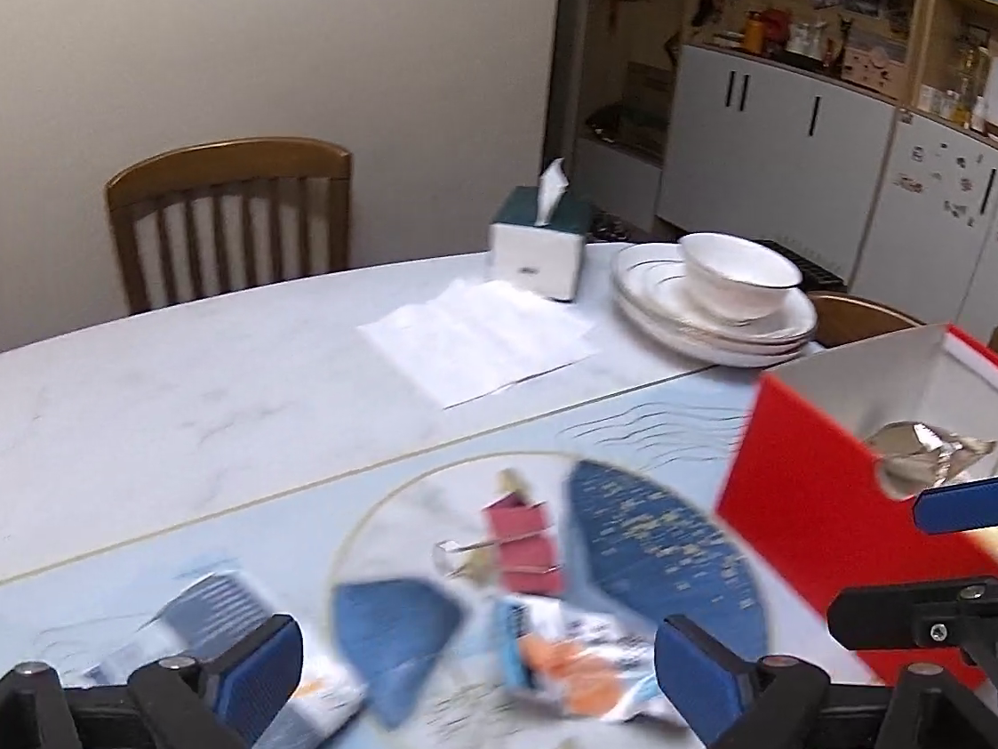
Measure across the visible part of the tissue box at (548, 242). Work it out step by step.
Physical size: about 8.9 cm
Edge pixels: (491, 231), (583, 250)
Apparent size = sqrt((583 - 491)^2 + (250 - 231)^2) = 94 px
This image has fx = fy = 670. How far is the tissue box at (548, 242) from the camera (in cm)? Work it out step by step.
Distance = focal length * physical size / apparent size = 670 * 8.9 / 94 = 63.4 cm
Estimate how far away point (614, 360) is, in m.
0.56
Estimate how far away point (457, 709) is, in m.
0.30
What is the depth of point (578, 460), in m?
0.45
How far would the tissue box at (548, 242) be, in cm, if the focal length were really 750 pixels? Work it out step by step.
Distance = focal length * physical size / apparent size = 750 * 8.9 / 94 = 71.0 cm
